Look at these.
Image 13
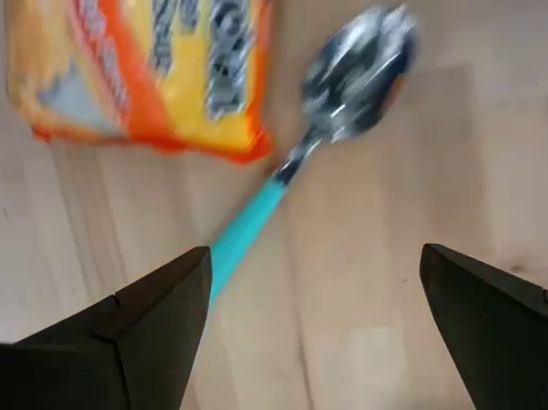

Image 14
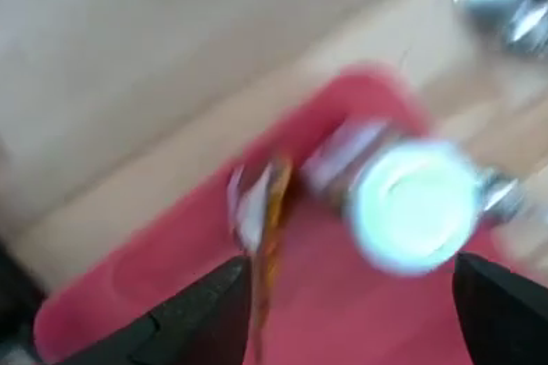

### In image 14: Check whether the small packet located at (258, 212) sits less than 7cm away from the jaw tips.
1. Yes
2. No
2

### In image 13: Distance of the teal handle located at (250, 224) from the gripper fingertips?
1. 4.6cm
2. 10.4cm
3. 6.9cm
3

